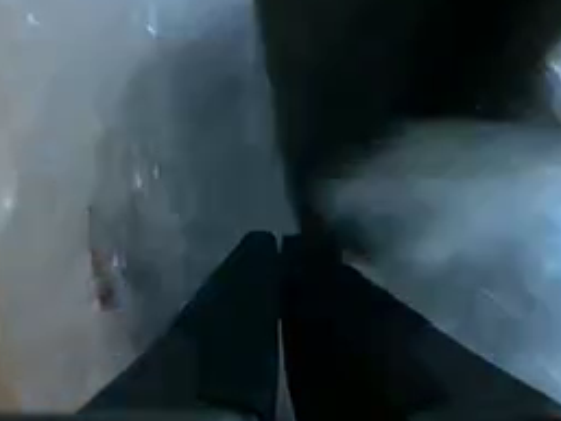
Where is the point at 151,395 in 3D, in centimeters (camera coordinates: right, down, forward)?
(-1.1, 1.6, 6.0)

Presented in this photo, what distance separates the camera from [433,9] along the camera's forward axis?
86 mm

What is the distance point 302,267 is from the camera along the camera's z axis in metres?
0.09

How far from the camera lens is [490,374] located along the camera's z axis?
2.66 inches

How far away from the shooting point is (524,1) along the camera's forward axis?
0.08 metres

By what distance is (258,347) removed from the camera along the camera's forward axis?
0.07m

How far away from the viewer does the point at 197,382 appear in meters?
0.06

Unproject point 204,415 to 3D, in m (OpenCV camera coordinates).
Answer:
(-0.004, 0.010, 0.037)

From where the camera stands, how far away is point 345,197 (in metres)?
0.12

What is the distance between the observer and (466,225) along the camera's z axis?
110 mm

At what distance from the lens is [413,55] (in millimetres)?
92
